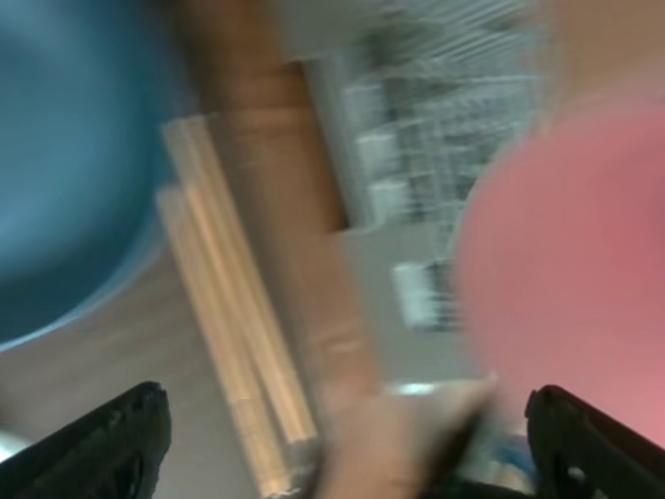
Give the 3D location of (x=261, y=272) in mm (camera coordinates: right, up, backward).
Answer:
(-52, -17, -330)

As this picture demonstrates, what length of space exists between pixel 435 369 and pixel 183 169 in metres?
0.260

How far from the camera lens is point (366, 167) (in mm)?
365

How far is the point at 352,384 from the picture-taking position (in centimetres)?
40.0

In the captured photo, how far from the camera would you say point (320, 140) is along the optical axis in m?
0.385

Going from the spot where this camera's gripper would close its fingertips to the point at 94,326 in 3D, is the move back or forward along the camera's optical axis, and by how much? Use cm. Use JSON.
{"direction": "forward", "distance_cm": 14.7}

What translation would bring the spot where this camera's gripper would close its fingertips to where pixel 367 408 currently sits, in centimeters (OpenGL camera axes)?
(3.0, -11.2, -31.7)

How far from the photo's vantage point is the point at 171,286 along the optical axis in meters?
0.279

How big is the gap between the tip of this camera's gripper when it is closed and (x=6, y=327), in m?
0.154

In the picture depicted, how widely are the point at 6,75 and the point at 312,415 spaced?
287 millimetres

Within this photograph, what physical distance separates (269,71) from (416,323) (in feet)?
0.797

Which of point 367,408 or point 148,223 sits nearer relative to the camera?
point 148,223

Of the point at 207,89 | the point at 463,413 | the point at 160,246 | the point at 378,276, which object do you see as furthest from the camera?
the point at 463,413

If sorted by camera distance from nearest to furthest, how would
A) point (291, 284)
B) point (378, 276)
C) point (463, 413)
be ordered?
point (291, 284) → point (378, 276) → point (463, 413)

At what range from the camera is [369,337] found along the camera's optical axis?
0.418 metres

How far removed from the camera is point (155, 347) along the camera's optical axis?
0.266 meters

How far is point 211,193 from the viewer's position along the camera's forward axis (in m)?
0.307

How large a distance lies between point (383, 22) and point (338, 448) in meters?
0.335

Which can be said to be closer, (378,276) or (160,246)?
(160,246)

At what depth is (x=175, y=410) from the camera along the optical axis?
0.890 ft

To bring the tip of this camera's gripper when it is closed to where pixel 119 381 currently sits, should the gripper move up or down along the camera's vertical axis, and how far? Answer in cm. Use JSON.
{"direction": "down", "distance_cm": 3.9}

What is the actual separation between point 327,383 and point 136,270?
7.27 inches

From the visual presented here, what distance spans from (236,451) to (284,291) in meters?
0.115

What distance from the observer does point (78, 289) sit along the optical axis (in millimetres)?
198

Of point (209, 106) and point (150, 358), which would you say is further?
point (209, 106)

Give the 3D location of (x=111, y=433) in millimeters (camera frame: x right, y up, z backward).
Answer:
(-37, -31, -76)

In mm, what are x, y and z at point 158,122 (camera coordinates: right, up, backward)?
(-88, 64, -230)
